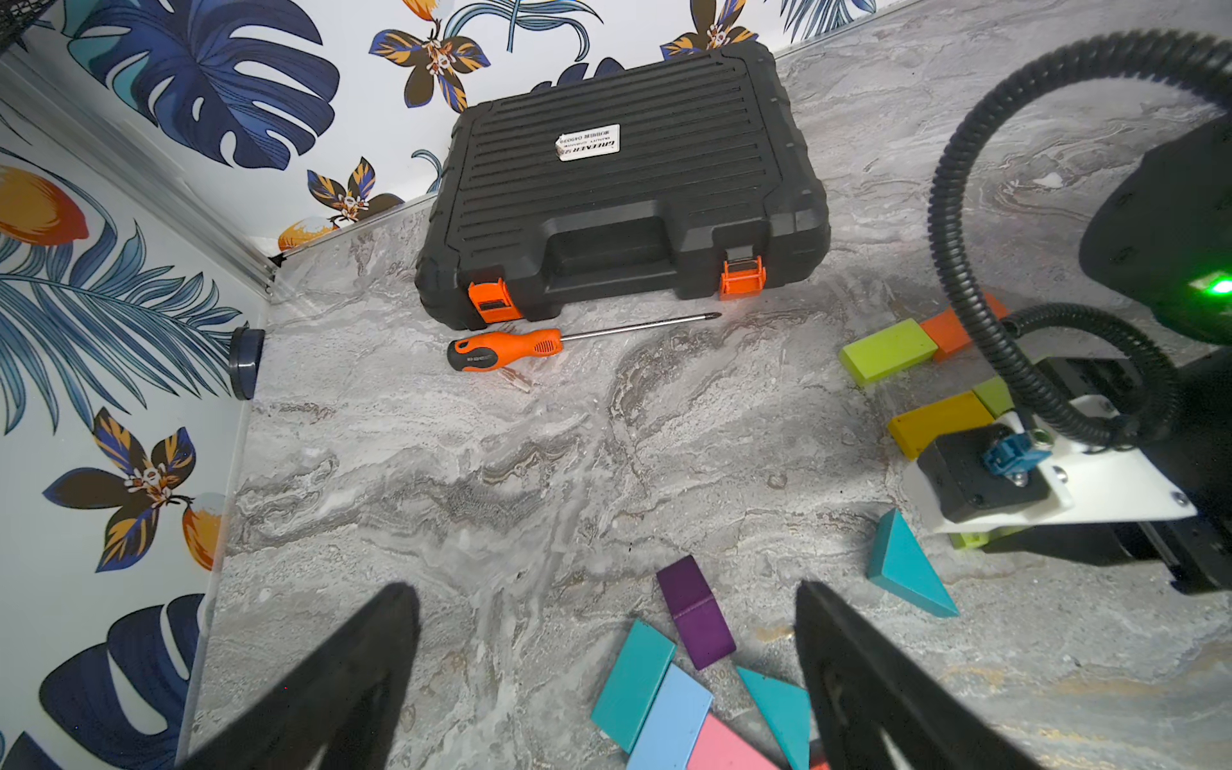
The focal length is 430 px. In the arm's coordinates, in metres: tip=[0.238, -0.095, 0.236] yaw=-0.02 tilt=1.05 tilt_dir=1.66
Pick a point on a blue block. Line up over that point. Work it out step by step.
Blue block: pixel (670, 724)
Going straight down, the gripper lands at: (670, 641)
Gap right in the image ~ -0.003 m
Gap up in the image ~ -0.040 m
Image right, in the arm's axes = (cos(yaw), sin(yaw)) = (cos(-0.02), sin(-0.02)) = (1.000, -0.020)
Image up, in the arm's axes = (-sin(yaw), cos(yaw)) = (0.020, 1.000)
Move = gap right * image right + gap up * image up = -0.003 * (1.000, -0.020) + (-0.040) * (0.020, 1.000) = (-0.004, -0.040) m
Goal = tip + move = (0.238, -0.095) + (-0.004, -0.040) = (0.234, -0.135) m
Length of the move = sqrt((-0.004)**2 + (-0.040)**2) = 0.040 m
Lined up before moving (within 0.02 m)? 0.040 >= 0.02, so no
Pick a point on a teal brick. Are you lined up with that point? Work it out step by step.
Teal brick: pixel (633, 686)
Going straight down, the gripper lands at: (670, 641)
Gap right in the image ~ -0.026 m
Gap up in the image ~ -0.023 m
Image right, in the arm's axes = (cos(yaw), sin(yaw)) = (cos(-0.02), sin(-0.02)) = (1.000, -0.020)
Image up, in the arm's axes = (-sin(yaw), cos(yaw)) = (0.020, 1.000)
Move = gap right * image right + gap up * image up = -0.026 * (1.000, -0.020) + (-0.023) * (0.020, 1.000) = (-0.026, -0.022) m
Goal = tip + move = (0.238, -0.095) + (-0.026, -0.022) = (0.212, -0.117) m
Length of the move = sqrt((-0.026)**2 + (-0.022)**2) = 0.034 m
Lined up (within 0.02 m)? 0.034 >= 0.02, so no
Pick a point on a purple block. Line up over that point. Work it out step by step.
Purple block: pixel (697, 614)
Going straight down, the gripper lands at: (670, 641)
Gap right in the image ~ 0.019 m
Gap up in the image ~ 0.012 m
Image right, in the arm's axes = (cos(yaw), sin(yaw)) = (cos(-0.02), sin(-0.02)) = (1.000, -0.020)
Image up, in the arm's axes = (-sin(yaw), cos(yaw)) = (0.020, 1.000)
Move = gap right * image right + gap up * image up = 0.019 * (1.000, -0.020) + 0.012 * (0.020, 1.000) = (0.019, 0.012) m
Goal = tip + move = (0.238, -0.095) + (0.019, 0.012) = (0.257, -0.083) m
Length of the move = sqrt(0.019**2 + 0.012**2) = 0.022 m
Lined up before moving (within 0.02 m)? 0.022 >= 0.02, so no
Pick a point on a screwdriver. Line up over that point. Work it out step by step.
Screwdriver: pixel (507, 350)
Going straight down, the gripper lands at: (670, 641)
Gap right in the image ~ -0.132 m
Gap up in the image ~ 0.219 m
Image right, in the arm's axes = (cos(yaw), sin(yaw)) = (cos(-0.02), sin(-0.02)) = (1.000, -0.020)
Image up, in the arm's axes = (-sin(yaw), cos(yaw)) = (0.020, 1.000)
Move = gap right * image right + gap up * image up = -0.132 * (1.000, -0.020) + 0.219 * (0.020, 1.000) = (-0.128, 0.222) m
Goal = tip + move = (0.238, -0.095) + (-0.128, 0.222) = (0.110, 0.127) m
Length of the move = sqrt((-0.128)**2 + 0.222**2) = 0.256 m
Lined up before moving (within 0.02 m)? 0.256 >= 0.02, so no
